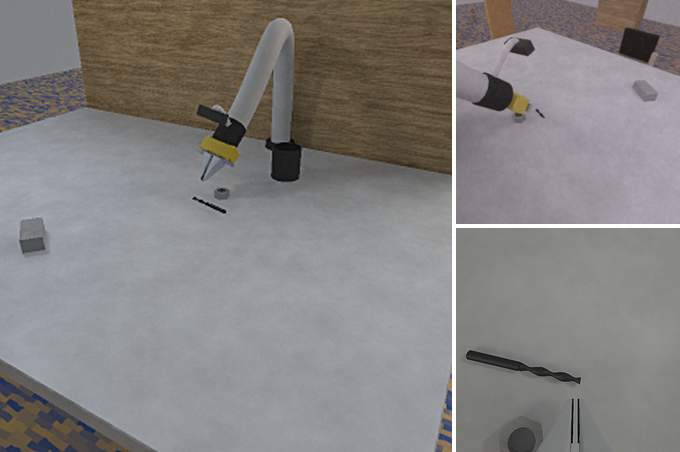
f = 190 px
Input: For the nut seen at <517, 424> and the spot at pixel <636, 433>, whose distance to the camera is larger?
Output: spot at pixel <636, 433>
Input: Taking depth into account, what's the distance between the spot at pixel <509, 250> and the nut seen at <517, 424> (inches)? No need to be exact. Leave out the unit.
Output: 7
Input: Estimate the distance from the camera to the spot at pixel <460, 391>. Report lengths in inches. No need to be exact. Leave out the unit.
Output: 7
